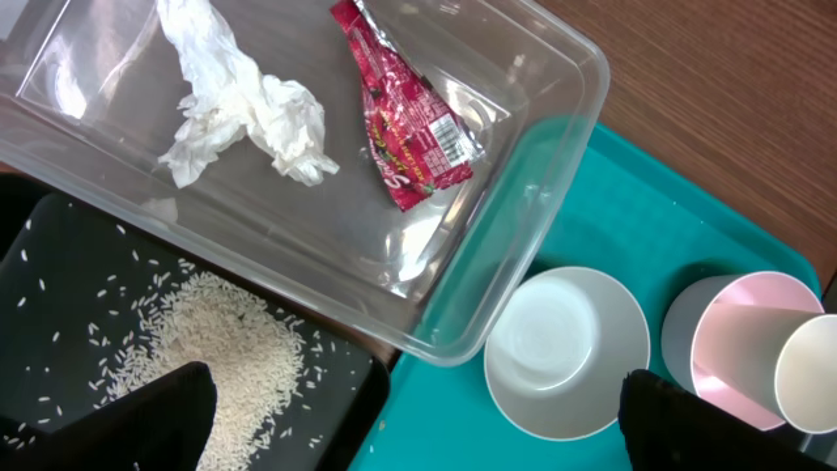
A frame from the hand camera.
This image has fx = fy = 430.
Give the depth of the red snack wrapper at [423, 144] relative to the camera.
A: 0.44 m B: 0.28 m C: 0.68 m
B
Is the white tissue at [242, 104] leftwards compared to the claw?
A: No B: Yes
B
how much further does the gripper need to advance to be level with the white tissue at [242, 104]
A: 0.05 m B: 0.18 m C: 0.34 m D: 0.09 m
B
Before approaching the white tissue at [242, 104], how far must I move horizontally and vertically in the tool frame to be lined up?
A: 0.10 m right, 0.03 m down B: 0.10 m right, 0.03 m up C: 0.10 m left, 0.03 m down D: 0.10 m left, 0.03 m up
D
